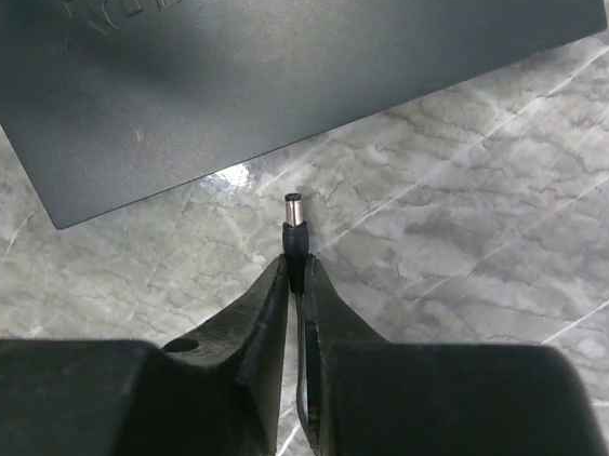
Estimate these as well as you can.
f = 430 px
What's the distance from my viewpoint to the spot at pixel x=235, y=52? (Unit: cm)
I'd say 10.8 cm.
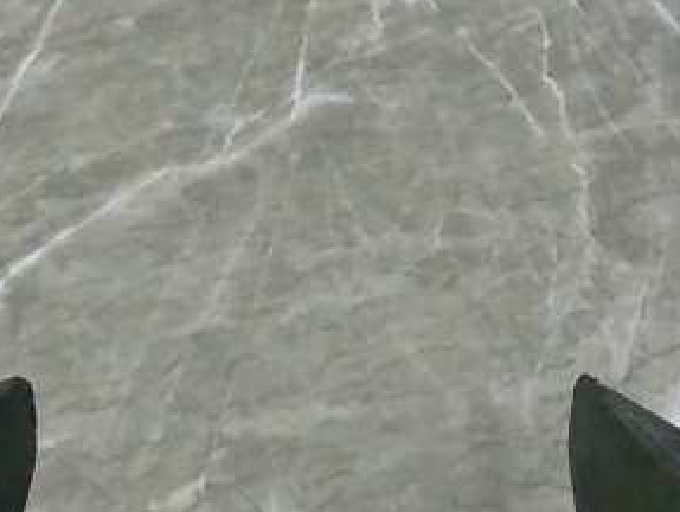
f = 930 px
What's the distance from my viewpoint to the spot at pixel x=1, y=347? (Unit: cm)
I'd say 30.0 cm.
